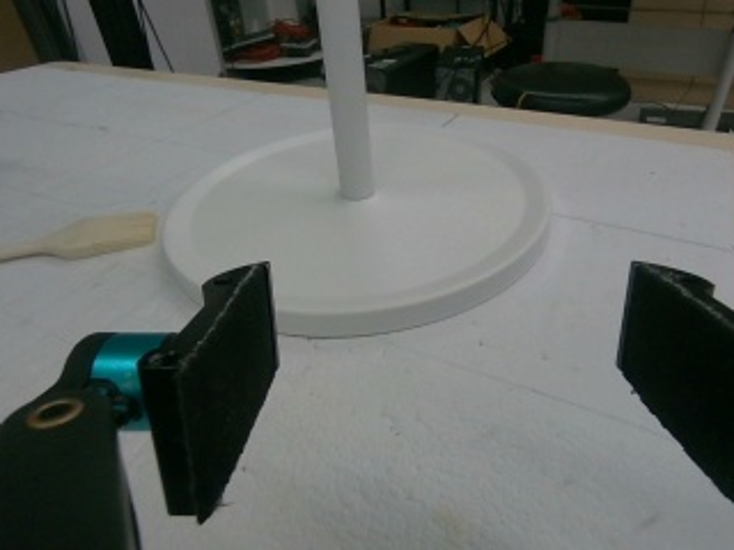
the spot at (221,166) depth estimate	32.3 cm
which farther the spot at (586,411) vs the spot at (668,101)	the spot at (668,101)
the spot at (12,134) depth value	44.9 cm
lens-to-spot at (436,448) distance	15.5 cm
